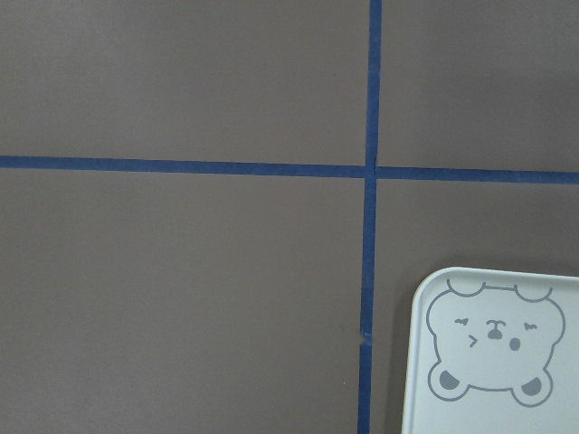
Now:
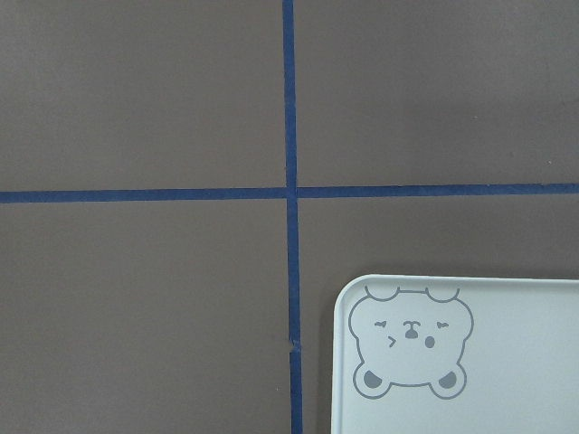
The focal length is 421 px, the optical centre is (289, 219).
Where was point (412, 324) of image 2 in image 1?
[496, 323]
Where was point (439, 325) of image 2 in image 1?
[526, 326]
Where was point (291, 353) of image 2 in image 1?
[361, 346]
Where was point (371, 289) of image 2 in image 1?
[453, 283]
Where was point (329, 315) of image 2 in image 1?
[406, 308]
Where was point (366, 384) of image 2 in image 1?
[442, 385]
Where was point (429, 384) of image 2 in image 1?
[510, 390]
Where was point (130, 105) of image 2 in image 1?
[201, 69]
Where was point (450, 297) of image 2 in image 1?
[541, 296]
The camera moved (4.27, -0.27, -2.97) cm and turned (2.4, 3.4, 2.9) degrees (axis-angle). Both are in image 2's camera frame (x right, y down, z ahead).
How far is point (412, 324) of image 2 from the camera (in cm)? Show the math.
Same point in image 1: (496, 323)
Lens distortion: small
With the camera's turn undone = (496, 323) rotated by (-2.4, -3.4, -2.9) degrees = (473, 329)
Shift in x = 473 - 412 = 61 px
Pixels from centre = 473 - 289 = 184 px
Depth = (focal length * move right - pixels from centre * move ahead) / shift = (421 * 4.27 - 184 * (-2.97)) / 61 = (1797.67 - (-546.48)) / 61 = 2344.15 / 61 = 38.4 cm
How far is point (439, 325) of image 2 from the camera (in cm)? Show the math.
Same point in image 1: (526, 326)
Lens distortion: small
With the camera's turn undone = (526, 326) rotated by (-2.4, -3.4, -2.9) degrees = (502, 330)
Shift in x = 502 - 439 = 63 px
Pixels from centre = 502 - 289 = 213 px
Depth = (focal length * move right - pixels from centre * move ahead) / shift = (421 * 4.27 - 213 * (-2.97)) / 63 = (1797.67 - (-632.61)) / 63 = 2430.28 / 63 = 38.6 cm
